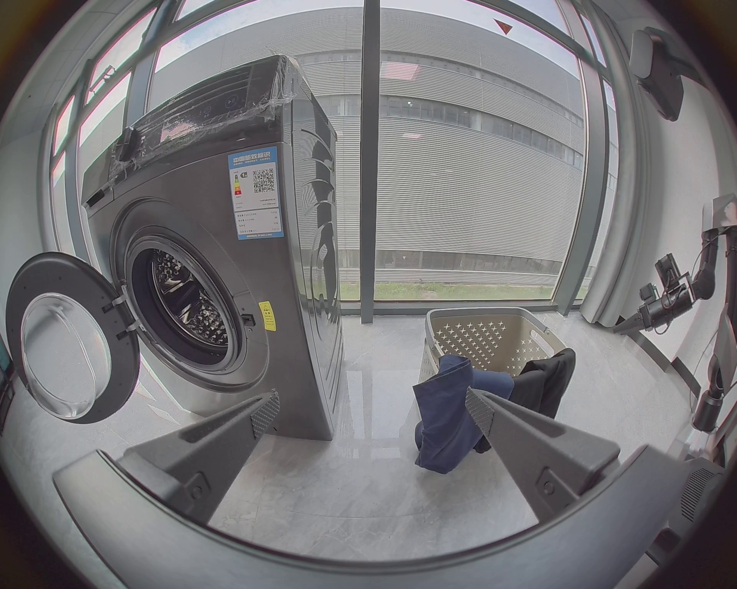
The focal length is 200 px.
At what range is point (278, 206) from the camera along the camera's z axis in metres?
0.215

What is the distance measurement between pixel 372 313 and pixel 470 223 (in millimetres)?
737

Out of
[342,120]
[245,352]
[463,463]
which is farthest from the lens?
[342,120]

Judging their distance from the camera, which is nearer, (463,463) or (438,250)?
(463,463)

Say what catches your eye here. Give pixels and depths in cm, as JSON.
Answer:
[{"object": "washing machine", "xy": [230, 253], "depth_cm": 24.2}]

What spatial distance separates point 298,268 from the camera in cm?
26.7

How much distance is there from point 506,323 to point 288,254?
66.9 cm

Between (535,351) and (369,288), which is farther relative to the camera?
(369,288)

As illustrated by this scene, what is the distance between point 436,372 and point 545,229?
1305 mm

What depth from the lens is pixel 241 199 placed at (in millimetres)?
208

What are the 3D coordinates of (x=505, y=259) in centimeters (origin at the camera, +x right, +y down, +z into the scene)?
(86.8, -21.7, 109.8)

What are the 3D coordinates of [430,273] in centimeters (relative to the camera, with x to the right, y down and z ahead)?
(36.7, -11.8, 113.7)

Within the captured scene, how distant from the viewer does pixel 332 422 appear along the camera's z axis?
50.6 centimetres

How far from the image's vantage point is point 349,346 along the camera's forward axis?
920 millimetres

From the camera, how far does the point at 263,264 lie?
0.251 meters

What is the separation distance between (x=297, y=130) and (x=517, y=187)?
4.037 ft

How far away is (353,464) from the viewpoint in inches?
18.26

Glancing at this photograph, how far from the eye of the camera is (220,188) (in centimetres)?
19.9
